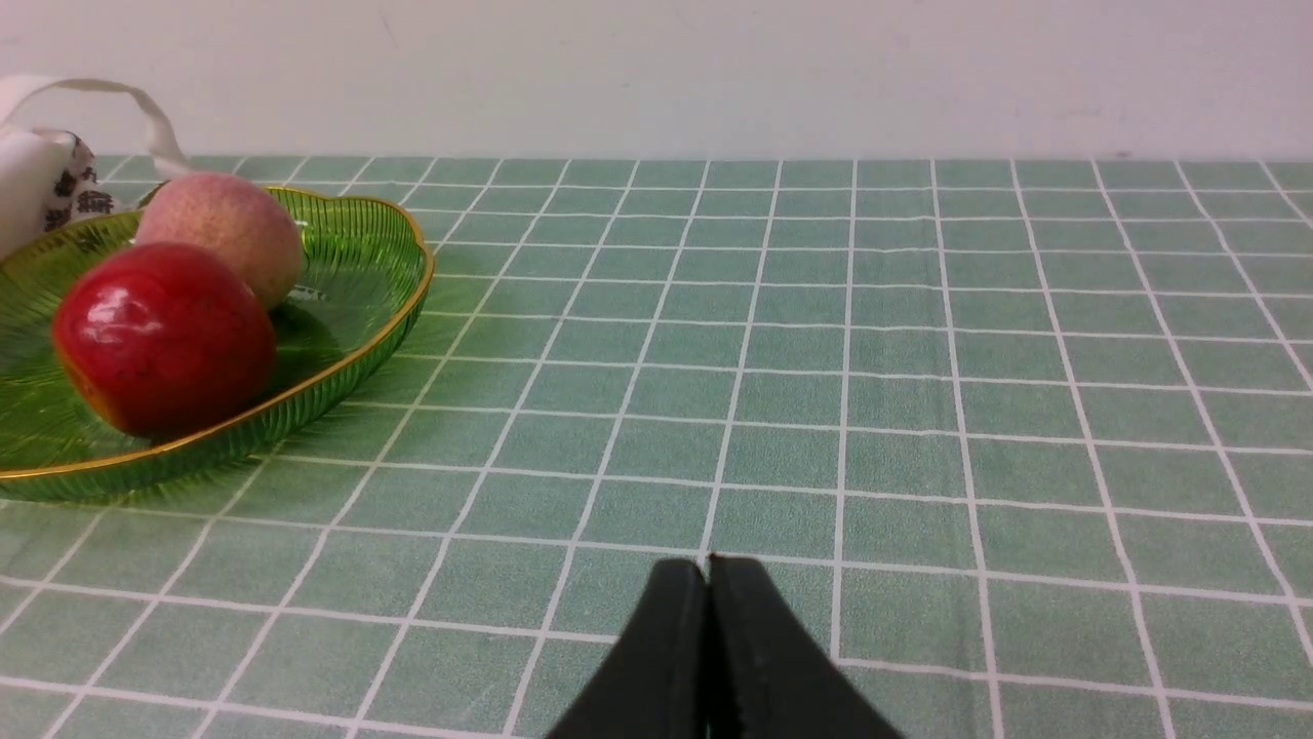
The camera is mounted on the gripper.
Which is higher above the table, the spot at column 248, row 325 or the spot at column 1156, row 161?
The spot at column 248, row 325 is higher.
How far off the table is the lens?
It's 9.6 inches up.
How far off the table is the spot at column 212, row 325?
Its height is 2.2 inches.
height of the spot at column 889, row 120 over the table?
It's 1.0 inches up.
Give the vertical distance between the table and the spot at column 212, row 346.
It's 2.0 inches up.
